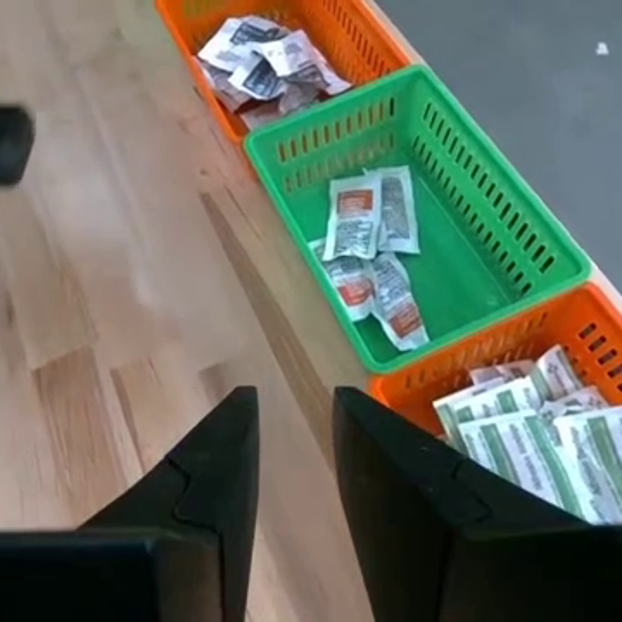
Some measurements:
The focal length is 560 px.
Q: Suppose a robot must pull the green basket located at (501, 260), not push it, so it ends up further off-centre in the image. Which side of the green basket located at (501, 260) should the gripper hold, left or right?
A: right
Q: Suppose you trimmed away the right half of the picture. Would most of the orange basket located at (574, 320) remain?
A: no
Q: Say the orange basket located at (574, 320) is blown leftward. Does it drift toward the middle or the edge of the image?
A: the middle
